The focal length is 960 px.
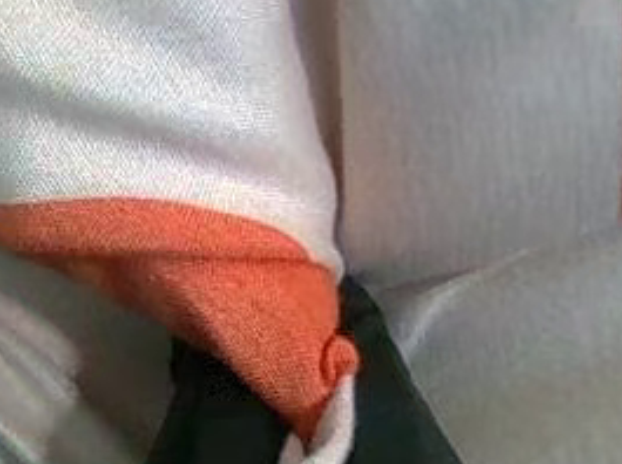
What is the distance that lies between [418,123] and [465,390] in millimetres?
25

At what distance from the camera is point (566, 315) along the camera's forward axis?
86 mm

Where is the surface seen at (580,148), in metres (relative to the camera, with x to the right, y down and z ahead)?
(0.022, -0.007, 0.080)

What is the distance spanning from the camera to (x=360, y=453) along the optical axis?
0.071 meters

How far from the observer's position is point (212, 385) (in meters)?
0.074

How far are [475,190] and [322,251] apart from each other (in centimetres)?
1.4

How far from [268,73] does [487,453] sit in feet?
0.129

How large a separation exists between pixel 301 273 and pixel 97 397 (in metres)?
0.028

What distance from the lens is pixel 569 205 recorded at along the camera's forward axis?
83mm

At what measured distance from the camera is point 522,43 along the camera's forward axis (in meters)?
0.075

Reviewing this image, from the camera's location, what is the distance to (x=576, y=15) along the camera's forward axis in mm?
74

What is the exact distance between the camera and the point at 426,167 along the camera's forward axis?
3.26 inches

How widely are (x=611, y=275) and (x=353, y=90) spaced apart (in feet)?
0.091

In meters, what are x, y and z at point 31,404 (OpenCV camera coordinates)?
(-0.027, 0.017, 0.090)

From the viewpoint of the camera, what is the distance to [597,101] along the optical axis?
78 millimetres

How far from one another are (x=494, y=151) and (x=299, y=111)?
0.017 m

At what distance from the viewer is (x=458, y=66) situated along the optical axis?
0.253ft

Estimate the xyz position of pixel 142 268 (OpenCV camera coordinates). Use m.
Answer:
(-0.014, 0.003, 0.075)
